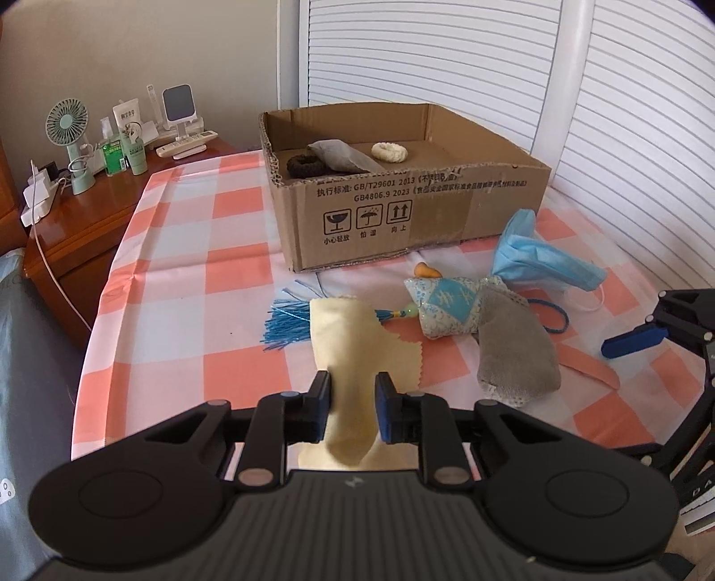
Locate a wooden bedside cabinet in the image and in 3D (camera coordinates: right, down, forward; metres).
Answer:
(81, 233), at (-0.436, -0.105, 0.392)

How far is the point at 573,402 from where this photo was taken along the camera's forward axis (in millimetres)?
178

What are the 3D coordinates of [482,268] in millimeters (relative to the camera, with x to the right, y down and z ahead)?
(109, -26, 270)

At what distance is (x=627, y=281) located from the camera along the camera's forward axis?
0.865 feet

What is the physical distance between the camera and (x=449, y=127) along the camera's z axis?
1.304 feet

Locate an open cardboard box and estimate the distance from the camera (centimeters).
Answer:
(402, 210), 24.1 centimeters

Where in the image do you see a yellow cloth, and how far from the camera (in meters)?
(353,340), 0.142 meters

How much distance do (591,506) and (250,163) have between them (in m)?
0.457

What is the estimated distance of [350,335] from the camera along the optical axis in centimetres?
14.3

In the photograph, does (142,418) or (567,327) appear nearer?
(142,418)

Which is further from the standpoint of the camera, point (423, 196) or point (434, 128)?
point (434, 128)

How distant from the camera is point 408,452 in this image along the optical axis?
118mm

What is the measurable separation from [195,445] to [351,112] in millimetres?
437

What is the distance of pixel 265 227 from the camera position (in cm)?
29.9

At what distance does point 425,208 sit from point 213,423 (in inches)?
8.54

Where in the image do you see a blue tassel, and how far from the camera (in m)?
(286, 322), 0.220 m

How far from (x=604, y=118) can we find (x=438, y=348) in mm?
427

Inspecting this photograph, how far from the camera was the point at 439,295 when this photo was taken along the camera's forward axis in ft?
0.707

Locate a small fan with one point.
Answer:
(74, 134)

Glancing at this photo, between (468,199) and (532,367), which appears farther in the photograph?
(468,199)

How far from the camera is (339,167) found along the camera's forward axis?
0.323 metres

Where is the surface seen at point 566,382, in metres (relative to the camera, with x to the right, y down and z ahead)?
(0.145, 0.057, 0.190)
